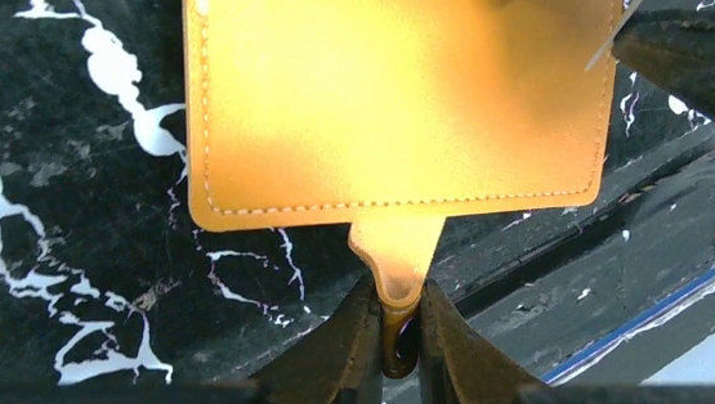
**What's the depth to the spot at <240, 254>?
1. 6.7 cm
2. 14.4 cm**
2. 14.4 cm

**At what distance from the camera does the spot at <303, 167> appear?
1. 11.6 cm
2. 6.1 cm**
1. 11.6 cm

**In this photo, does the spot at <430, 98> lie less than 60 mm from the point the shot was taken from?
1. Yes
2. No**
2. No

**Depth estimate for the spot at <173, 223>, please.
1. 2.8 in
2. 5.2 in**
2. 5.2 in

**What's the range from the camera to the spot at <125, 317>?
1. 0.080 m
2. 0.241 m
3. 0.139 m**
3. 0.139 m

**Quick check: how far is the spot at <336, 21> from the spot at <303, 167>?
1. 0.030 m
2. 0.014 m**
1. 0.030 m

